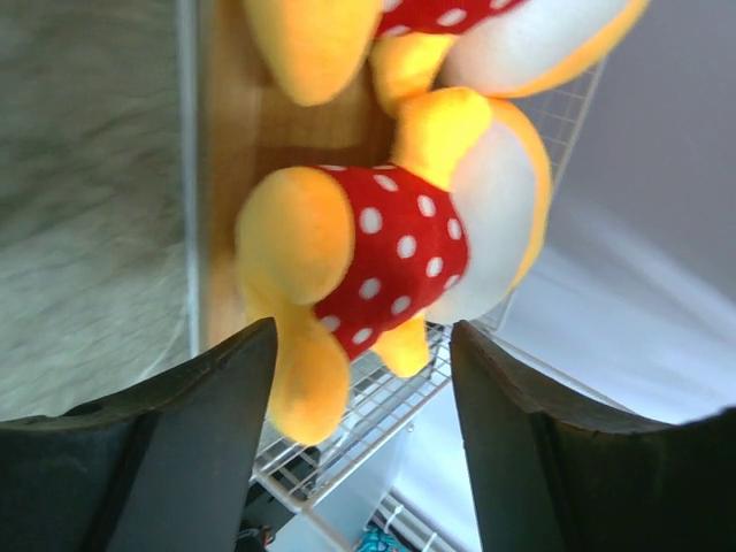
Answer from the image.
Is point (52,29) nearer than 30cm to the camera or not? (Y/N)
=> Y
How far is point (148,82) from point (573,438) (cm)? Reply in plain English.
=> Approximately 15.3cm.
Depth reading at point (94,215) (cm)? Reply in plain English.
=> About 14.7cm.
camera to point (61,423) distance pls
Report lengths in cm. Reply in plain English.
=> About 6.5cm from the camera.
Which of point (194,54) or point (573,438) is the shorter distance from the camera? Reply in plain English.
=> That's point (573,438).
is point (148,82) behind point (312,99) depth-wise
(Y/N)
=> Y
